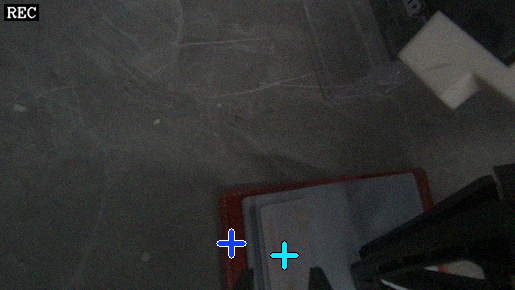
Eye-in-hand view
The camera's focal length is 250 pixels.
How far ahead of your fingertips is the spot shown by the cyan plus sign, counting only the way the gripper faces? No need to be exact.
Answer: 2 in.
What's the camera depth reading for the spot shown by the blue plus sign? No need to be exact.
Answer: 6 in.
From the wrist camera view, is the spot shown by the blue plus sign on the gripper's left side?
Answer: Yes.
